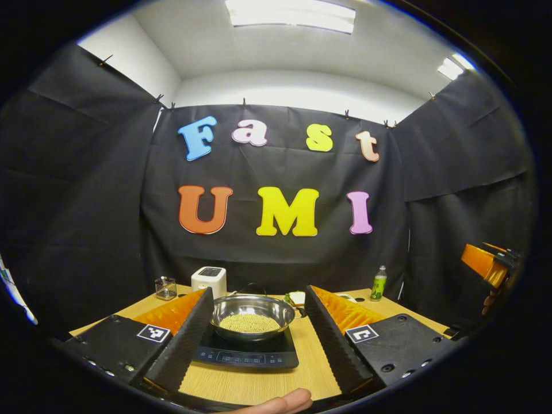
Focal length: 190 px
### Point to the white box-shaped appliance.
x=209, y=280

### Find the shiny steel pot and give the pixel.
x=252, y=313

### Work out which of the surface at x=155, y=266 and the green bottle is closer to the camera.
The green bottle.

